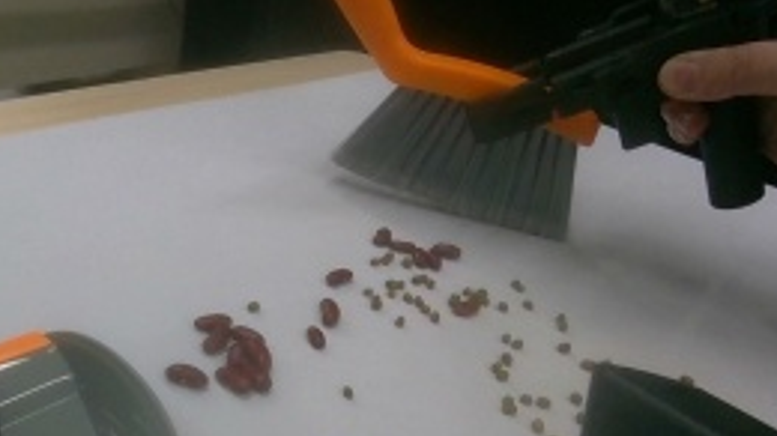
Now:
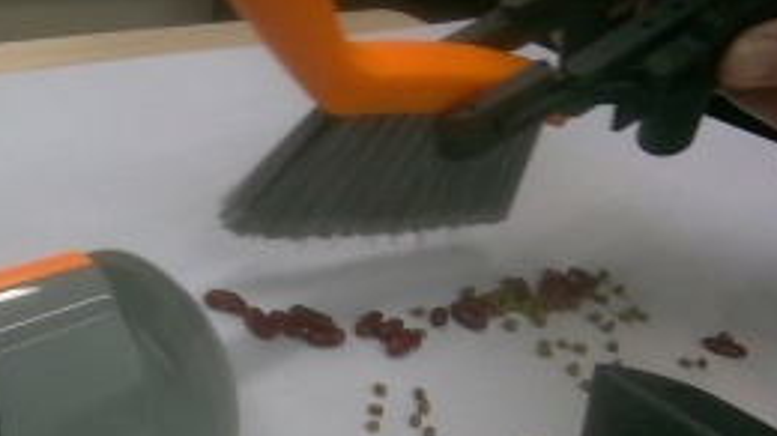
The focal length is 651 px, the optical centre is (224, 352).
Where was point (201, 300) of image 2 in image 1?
[163, 375]
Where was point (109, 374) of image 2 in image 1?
out of view
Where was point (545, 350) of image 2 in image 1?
[509, 408]
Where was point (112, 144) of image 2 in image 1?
[73, 212]
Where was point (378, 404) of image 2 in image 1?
out of view
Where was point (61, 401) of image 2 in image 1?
out of view
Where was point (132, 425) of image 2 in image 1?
out of view
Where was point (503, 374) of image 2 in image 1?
out of view
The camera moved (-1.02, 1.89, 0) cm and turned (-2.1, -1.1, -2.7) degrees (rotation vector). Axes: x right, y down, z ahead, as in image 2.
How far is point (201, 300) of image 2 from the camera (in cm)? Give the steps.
Same point in image 1: (163, 375)
Lens distortion: small
Corrected for the turn = (163, 375) rotated by (2.1, 1.1, 2.7) degrees = (175, 349)
Shift in y = 349 - 300 = 49 px
Pixels from centre = 349 - 352 = -3 px
Depth = (focal length * move down - pixels from centre * move ahead) / shift = (651 * 1.89 - (-3) * 0) / 49 = (1230.39 - 0) / 49 = 1230.39 / 49 = 25.1 cm
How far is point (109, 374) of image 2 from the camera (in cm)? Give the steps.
Same point in image 1: out of view, so can't triangulate
Depth by eye: about 21.5 cm
